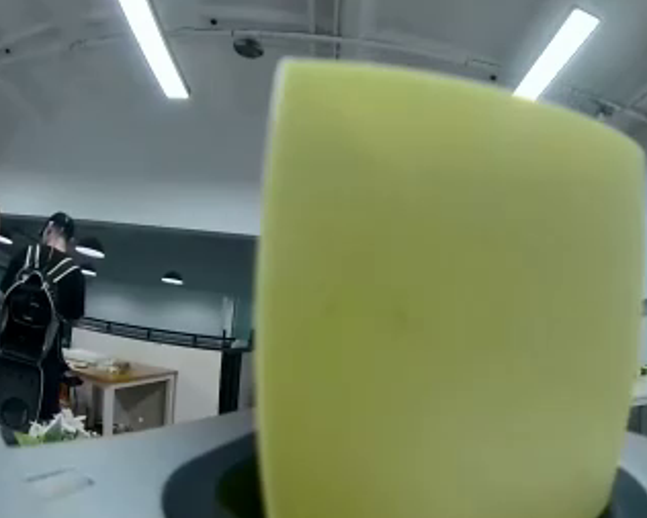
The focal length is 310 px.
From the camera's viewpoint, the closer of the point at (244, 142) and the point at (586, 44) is the point at (586, 44).
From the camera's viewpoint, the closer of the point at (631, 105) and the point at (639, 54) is the point at (639, 54).
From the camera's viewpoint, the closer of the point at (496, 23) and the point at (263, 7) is the point at (496, 23).
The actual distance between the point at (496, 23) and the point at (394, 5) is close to 79 cm.
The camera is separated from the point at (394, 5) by 184 cm.
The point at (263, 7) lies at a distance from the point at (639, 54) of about 301 cm.
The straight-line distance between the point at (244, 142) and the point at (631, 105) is 378 cm.
